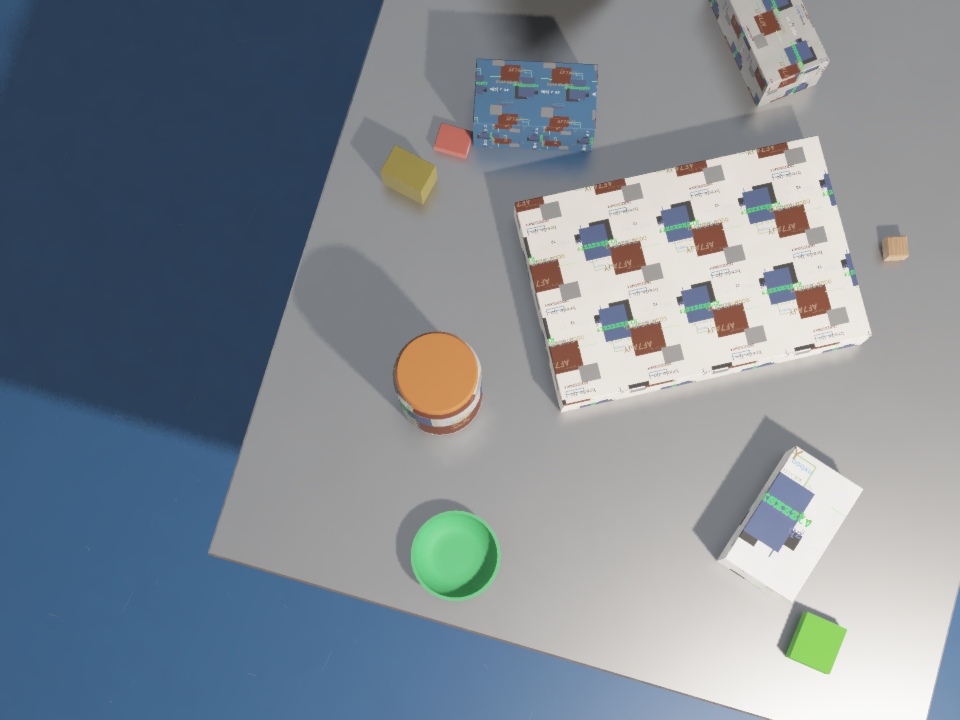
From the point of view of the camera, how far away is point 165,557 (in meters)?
2.299

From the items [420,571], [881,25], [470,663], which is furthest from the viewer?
[470,663]

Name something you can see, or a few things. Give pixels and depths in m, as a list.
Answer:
- jar (438,382): 1.547 m

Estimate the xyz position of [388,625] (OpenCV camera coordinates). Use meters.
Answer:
(-0.125, 0.363, 2.283)

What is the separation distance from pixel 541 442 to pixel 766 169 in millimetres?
356

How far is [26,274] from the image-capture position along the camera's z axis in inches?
93.13

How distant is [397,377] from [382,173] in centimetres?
25.0

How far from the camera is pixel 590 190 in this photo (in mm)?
1676

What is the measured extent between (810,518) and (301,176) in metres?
1.049

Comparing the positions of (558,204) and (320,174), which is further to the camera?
(320,174)

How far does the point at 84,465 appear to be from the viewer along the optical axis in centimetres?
232.1

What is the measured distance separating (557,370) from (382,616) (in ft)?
2.471

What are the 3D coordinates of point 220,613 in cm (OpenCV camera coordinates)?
(-35.5, 34.7, 228.6)

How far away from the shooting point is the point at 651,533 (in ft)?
5.487

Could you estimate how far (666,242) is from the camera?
65.62 inches

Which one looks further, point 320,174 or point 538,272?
point 320,174

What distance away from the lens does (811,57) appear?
65.99 inches

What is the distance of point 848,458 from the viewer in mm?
1684
